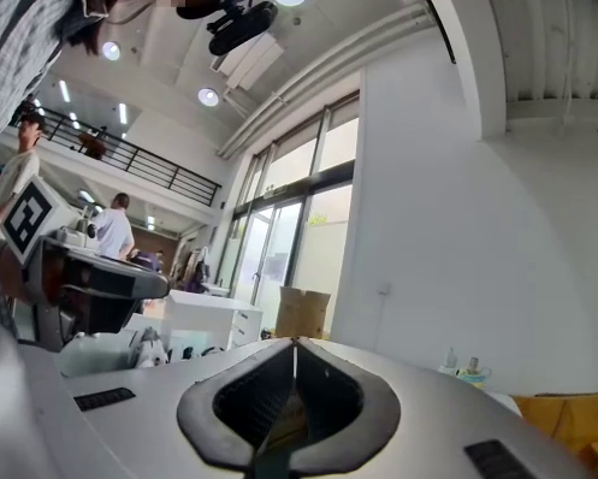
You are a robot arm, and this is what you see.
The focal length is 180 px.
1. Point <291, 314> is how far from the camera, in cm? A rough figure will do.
~130 cm
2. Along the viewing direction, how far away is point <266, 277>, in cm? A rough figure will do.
~267 cm
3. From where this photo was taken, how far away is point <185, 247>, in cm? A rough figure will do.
~549 cm
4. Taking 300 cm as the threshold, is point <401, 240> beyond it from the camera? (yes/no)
No
